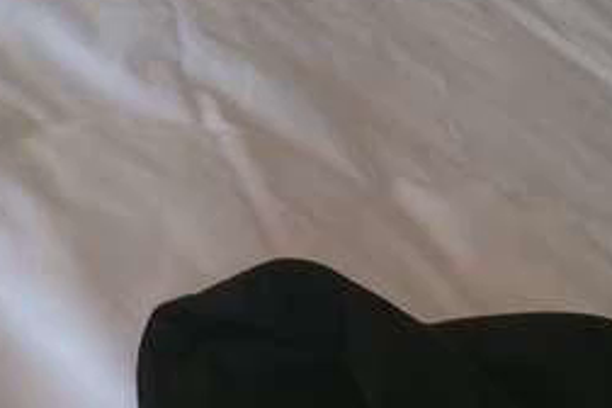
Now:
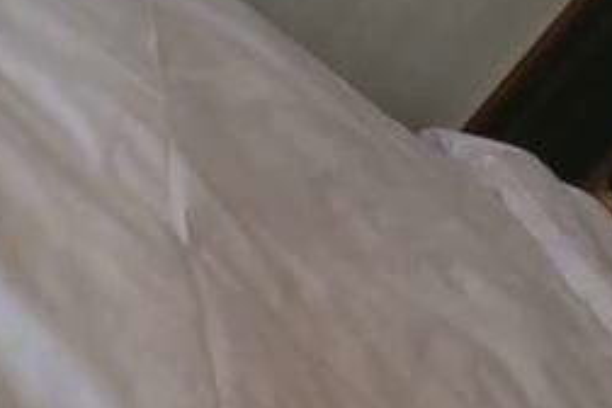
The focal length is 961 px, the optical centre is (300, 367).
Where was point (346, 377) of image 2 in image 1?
[324, 3]
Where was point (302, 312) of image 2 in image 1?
out of view
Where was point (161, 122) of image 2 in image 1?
out of view
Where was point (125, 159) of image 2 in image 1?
out of view
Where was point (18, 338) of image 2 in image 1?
out of view
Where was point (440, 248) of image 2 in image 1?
out of view
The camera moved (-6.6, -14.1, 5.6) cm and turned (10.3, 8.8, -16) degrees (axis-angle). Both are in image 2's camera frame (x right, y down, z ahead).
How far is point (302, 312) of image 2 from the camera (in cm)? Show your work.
In image 1: out of view, so can't triangulate
Depth by eye ≈ 68.3 cm
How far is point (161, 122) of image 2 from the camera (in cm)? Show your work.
In image 1: out of view, so can't triangulate
Depth by eye ≈ 75.5 cm
